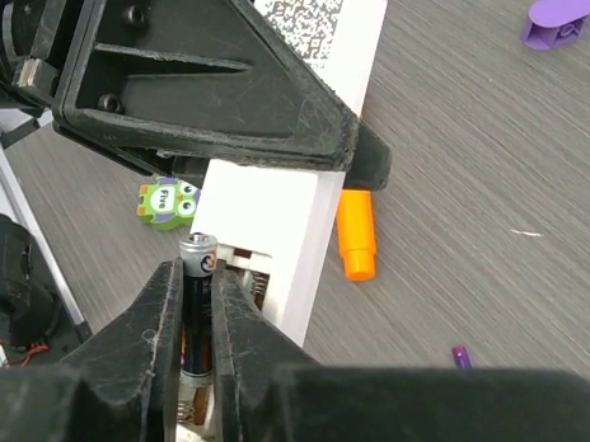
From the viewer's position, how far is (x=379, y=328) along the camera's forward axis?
1.583ft

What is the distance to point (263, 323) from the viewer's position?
102 mm

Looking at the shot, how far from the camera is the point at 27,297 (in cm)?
40.7

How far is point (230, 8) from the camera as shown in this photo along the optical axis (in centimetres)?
15.7

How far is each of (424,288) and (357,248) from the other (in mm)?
67

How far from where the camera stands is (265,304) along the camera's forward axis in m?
0.14

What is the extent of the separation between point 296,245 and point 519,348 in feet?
1.25

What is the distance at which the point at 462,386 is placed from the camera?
3.6 cm

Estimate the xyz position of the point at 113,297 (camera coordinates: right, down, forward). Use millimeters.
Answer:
(-176, 75, 514)

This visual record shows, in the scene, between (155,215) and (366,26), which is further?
(155,215)

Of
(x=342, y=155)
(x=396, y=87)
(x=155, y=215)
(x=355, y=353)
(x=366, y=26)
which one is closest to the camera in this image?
(x=342, y=155)

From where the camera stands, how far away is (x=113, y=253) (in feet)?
1.76

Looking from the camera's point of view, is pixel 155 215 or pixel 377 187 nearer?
pixel 377 187

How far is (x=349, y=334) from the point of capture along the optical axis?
18.94 inches

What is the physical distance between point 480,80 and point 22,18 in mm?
506

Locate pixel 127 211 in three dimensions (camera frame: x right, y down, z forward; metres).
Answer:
(-0.176, -0.010, 0.560)

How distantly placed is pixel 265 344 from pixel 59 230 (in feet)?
1.73

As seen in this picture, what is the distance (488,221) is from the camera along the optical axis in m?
0.52

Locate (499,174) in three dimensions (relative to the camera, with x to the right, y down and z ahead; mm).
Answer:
(186, -43, 545)

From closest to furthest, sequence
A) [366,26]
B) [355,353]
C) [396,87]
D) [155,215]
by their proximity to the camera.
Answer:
[366,26], [355,353], [155,215], [396,87]

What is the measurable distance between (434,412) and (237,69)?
0.13 metres

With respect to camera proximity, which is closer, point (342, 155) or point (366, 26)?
point (342, 155)

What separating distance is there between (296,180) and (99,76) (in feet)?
0.22
